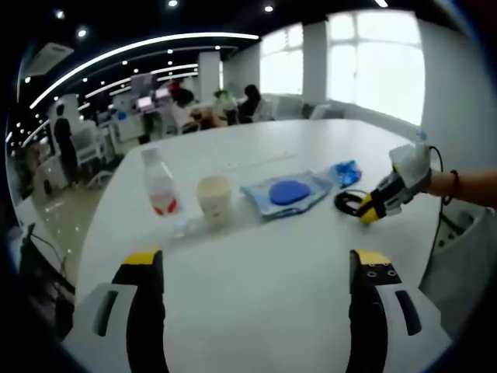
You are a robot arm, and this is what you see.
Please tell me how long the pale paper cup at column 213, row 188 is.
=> about 99 mm
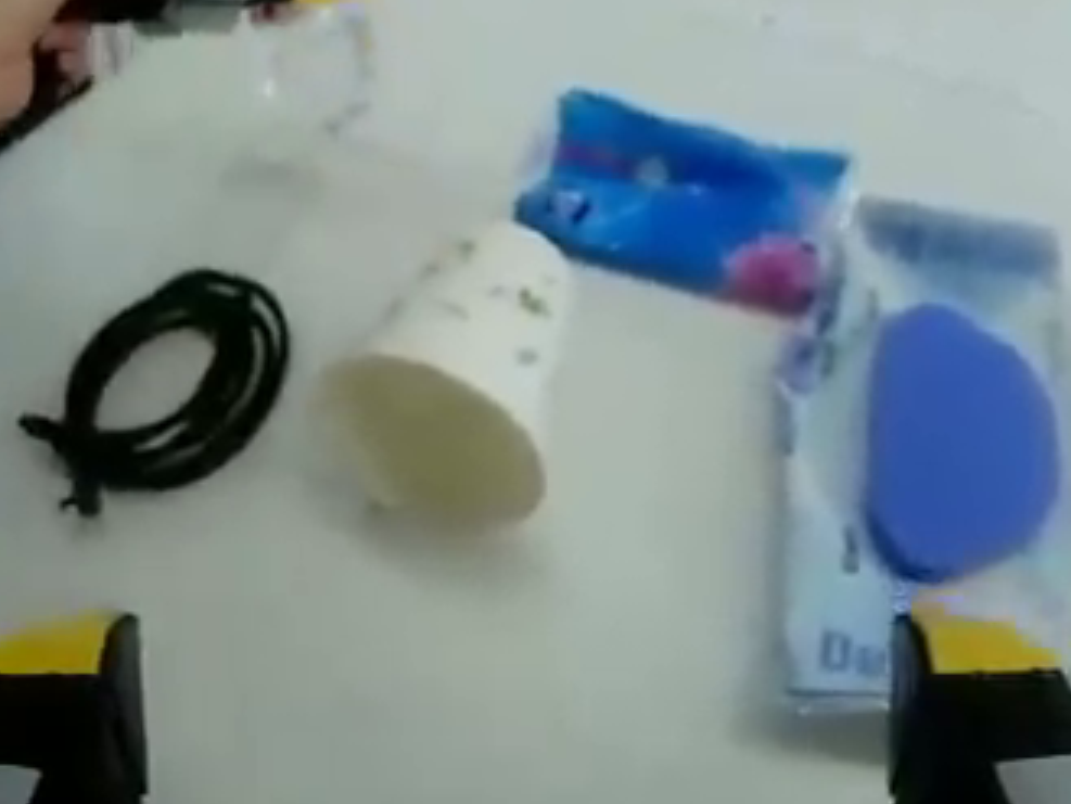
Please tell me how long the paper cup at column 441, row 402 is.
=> about 83 mm
